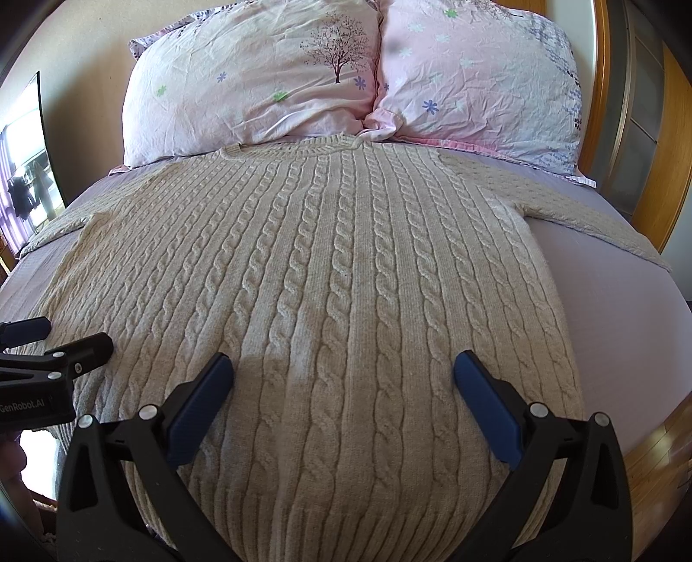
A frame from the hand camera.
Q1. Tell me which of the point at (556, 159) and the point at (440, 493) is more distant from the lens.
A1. the point at (556, 159)

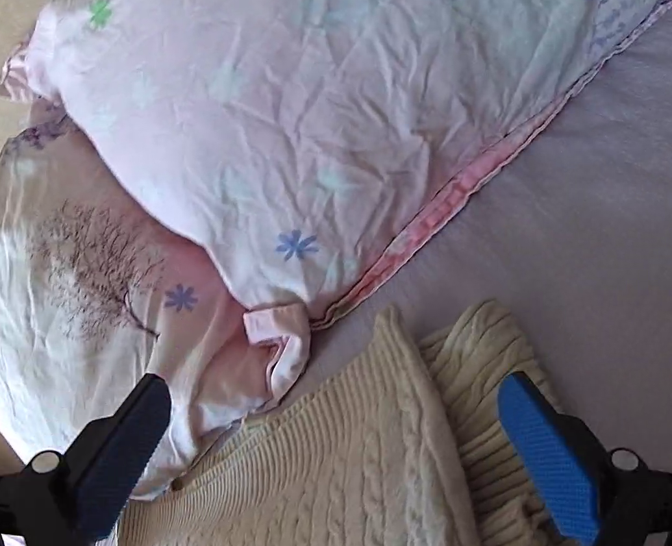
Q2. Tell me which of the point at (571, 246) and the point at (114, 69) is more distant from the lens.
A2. the point at (114, 69)

